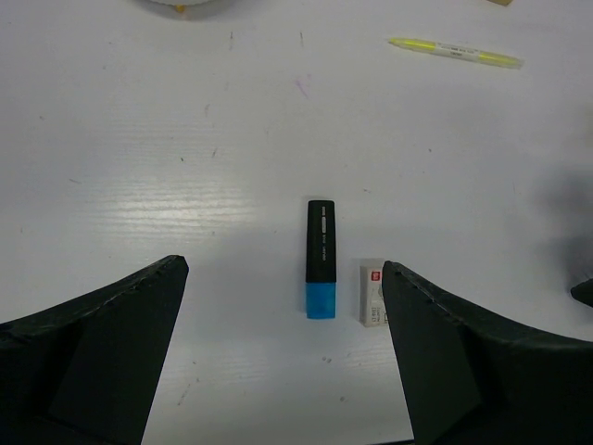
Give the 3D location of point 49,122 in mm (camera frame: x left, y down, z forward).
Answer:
(203, -85, 296)

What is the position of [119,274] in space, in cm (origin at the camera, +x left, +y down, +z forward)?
(14.9, 4.1, 30.4)

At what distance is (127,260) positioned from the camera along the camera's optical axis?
0.305 meters

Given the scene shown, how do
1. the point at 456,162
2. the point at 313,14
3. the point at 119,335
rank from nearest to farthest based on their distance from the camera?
the point at 119,335 < the point at 313,14 < the point at 456,162

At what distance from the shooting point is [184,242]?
1.028ft

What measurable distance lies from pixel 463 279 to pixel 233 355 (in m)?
0.233

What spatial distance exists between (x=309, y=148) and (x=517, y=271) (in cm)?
24.7

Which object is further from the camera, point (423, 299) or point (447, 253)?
point (447, 253)

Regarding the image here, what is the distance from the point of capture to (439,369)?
0.089 m

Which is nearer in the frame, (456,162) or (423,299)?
(423,299)

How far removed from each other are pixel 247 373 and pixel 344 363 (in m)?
0.089

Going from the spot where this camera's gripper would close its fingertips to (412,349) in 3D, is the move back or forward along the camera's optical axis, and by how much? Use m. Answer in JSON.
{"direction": "back", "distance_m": 0.040}

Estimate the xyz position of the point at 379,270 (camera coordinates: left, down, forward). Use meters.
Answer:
(-0.074, 0.040, 0.327)

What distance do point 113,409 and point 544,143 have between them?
0.439m

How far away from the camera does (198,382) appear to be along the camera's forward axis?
31.4 cm

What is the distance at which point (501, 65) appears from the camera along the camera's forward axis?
370mm

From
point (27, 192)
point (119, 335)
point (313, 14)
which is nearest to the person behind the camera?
point (119, 335)

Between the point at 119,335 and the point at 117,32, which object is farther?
the point at 117,32

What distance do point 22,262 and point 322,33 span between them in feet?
1.070

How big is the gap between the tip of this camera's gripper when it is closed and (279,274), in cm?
18.0

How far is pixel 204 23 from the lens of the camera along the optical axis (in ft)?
1.046

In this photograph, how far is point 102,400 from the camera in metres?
0.089

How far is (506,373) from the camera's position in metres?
0.061

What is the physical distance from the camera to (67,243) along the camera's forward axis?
0.297 m

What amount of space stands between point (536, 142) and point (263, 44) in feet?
0.964

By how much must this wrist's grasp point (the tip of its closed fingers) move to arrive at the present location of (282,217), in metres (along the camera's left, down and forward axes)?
(0.007, -0.024, 0.179)

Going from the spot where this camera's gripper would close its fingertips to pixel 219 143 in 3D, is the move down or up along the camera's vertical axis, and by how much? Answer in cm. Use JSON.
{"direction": "up", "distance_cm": 8.9}
